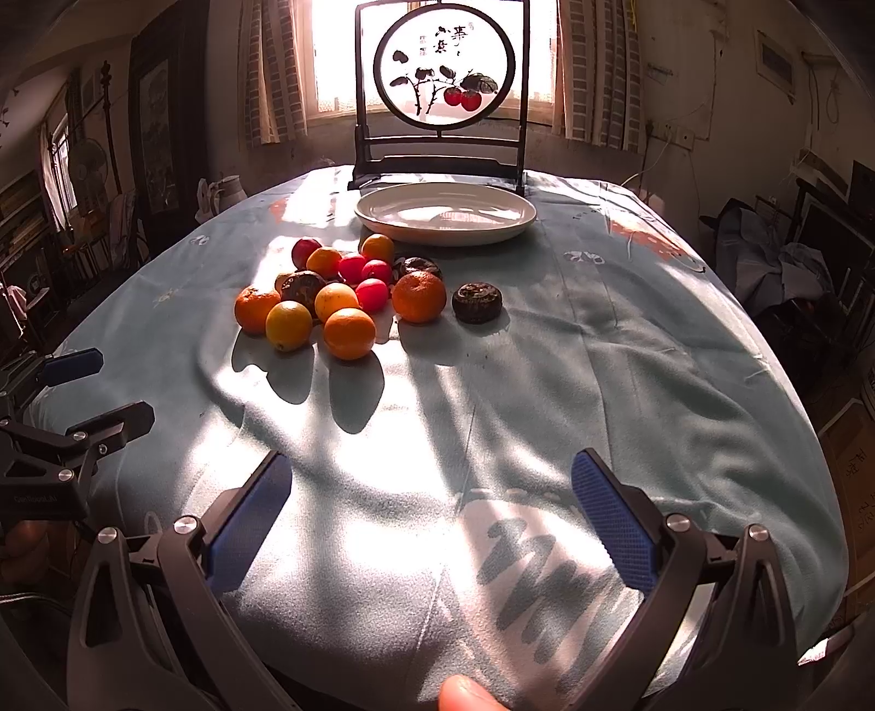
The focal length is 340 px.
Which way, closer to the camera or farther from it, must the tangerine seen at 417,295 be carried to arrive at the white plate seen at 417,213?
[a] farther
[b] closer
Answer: a
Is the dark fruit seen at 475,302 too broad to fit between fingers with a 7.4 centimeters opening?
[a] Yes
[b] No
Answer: b
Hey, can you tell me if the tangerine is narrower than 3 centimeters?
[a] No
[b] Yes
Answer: a
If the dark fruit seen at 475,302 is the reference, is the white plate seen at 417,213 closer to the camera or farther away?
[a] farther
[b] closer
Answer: a
